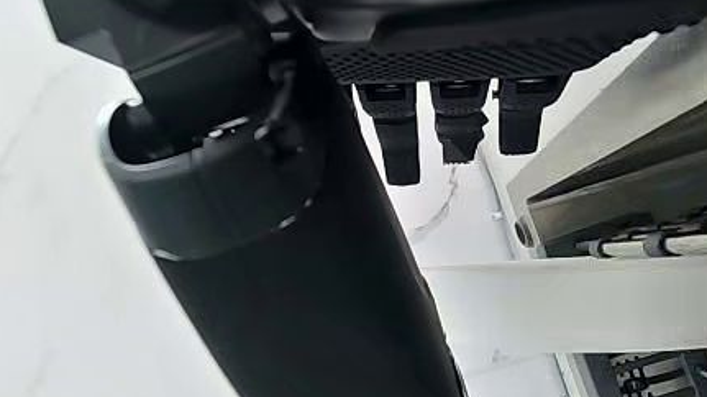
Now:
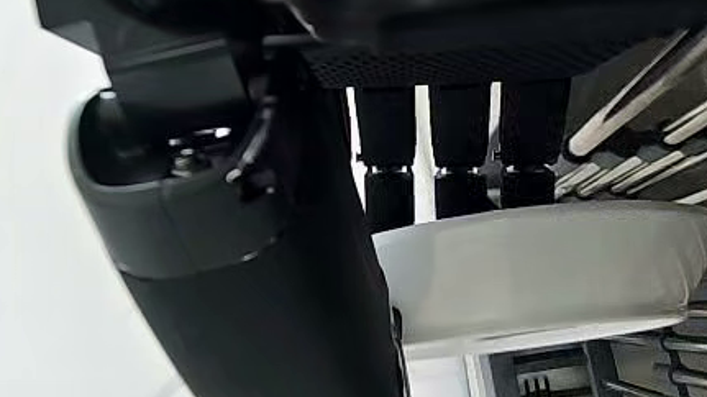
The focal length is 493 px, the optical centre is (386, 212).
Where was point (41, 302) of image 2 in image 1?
[163, 336]
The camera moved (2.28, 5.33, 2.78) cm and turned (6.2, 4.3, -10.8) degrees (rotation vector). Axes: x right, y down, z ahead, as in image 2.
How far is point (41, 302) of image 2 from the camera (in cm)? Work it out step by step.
Same point in image 1: (163, 336)
Lens distortion: small
Corrected for the turn = (163, 336) rotated by (-6.2, -4.3, 10.8) degrees = (83, 349)
Disparity in y = 349 - 302 = 47 px
Pixels from centre = 349 - 212 = 137 px
Depth = (focal length × move down - pixels from centre × move ahead) / disparity = (493 × 5.33 - 137 × 2.78) / 47 = (2627.69 - 380.86) / 47 = 2246.83 / 47 = 47.8 cm
